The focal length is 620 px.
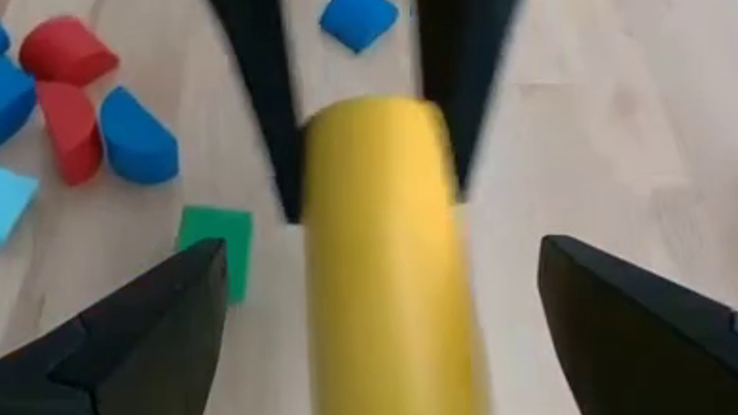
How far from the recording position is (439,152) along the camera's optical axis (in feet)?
0.39

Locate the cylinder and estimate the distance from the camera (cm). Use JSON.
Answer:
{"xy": [389, 268], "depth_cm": 10.5}

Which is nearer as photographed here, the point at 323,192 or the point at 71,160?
the point at 323,192

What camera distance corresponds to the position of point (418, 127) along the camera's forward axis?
117mm

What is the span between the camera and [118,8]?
0.32 meters

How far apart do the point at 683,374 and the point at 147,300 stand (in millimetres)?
64

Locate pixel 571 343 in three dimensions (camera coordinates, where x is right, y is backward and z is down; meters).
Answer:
(0.030, -0.098, 0.020)

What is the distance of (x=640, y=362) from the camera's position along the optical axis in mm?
80

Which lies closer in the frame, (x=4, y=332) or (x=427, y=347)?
(x=427, y=347)

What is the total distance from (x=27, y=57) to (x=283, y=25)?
0.23m

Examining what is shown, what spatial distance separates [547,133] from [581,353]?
0.885 ft

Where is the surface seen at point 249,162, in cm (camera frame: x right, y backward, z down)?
(-5.8, -29.4, -2.2)

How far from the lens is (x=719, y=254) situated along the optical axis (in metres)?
0.34

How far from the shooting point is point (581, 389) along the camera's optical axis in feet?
0.32

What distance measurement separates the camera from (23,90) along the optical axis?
0.845 feet

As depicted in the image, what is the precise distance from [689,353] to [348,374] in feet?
0.16

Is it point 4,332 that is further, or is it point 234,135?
point 234,135

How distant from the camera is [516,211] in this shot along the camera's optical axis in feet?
1.05
